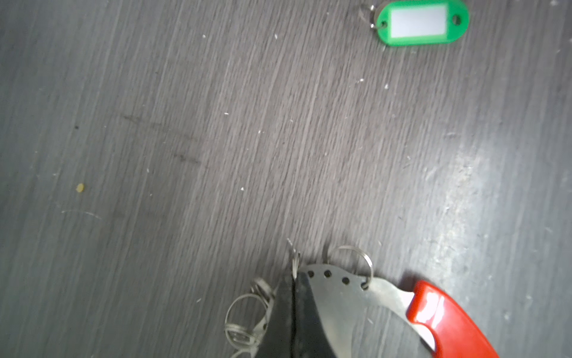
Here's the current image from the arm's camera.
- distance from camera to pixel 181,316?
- That's 12.0 cm.
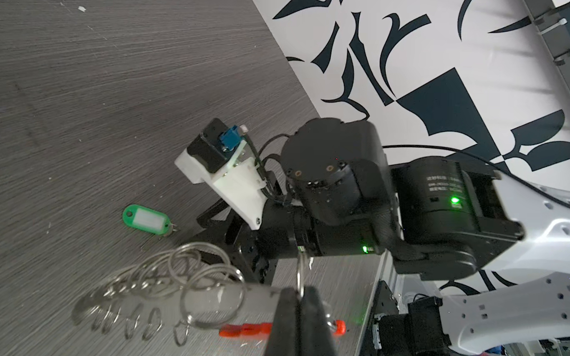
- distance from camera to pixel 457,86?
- That's 56.6 cm.
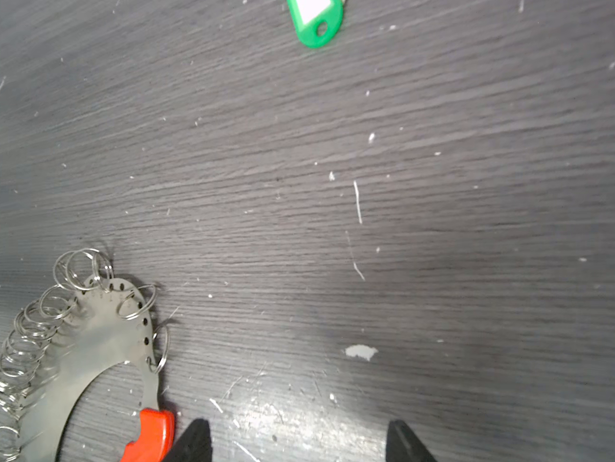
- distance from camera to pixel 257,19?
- That's 16.1 cm.
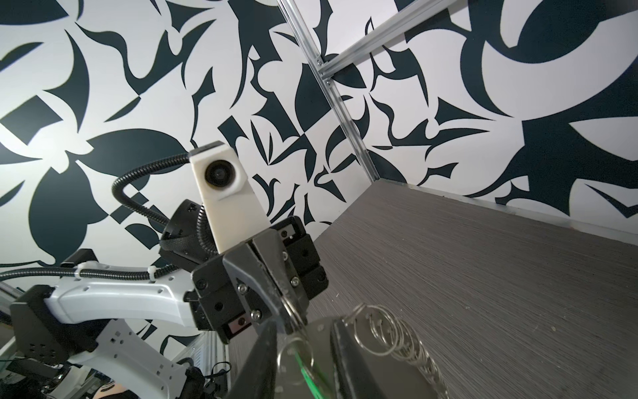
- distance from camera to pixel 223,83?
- That's 64.9 cm.
